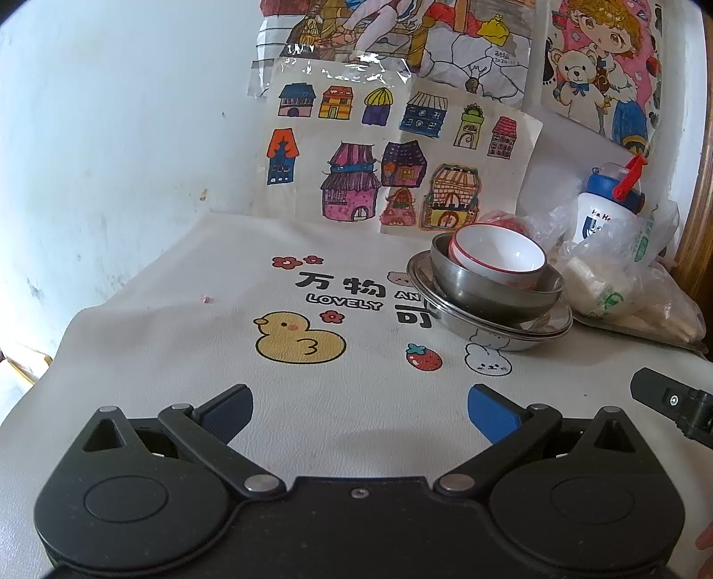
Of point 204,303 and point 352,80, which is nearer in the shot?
point 204,303

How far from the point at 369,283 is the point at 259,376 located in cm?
16.7

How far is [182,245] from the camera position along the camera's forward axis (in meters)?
0.361

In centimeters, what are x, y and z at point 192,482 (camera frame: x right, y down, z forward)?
(-3.3, 3.5, 5.4)

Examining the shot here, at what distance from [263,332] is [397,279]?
0.166 metres

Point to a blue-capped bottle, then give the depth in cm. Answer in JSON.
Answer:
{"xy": [611, 205], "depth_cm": 35.0}

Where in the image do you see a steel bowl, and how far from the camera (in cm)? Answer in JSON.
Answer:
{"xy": [495, 296], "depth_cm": 24.0}

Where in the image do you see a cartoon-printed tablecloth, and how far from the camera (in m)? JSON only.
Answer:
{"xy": [268, 285], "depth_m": 0.305}

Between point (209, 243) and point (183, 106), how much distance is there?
23.5 centimetres

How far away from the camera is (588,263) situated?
30.8cm

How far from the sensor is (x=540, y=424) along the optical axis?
81 mm

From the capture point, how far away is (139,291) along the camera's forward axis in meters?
0.261

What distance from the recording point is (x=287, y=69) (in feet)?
1.175

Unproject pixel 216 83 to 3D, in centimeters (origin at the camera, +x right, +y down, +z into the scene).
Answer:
(-20.4, -31.7, 36.2)

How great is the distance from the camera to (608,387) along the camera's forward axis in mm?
231

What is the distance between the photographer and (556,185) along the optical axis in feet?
1.404

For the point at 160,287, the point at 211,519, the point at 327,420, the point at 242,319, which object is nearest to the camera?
the point at 211,519

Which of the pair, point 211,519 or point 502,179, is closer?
point 211,519

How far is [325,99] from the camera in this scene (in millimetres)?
382

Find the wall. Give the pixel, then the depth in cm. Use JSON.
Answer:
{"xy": [112, 134], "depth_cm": 38.2}

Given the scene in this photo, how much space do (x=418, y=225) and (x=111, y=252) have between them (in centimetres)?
55.2
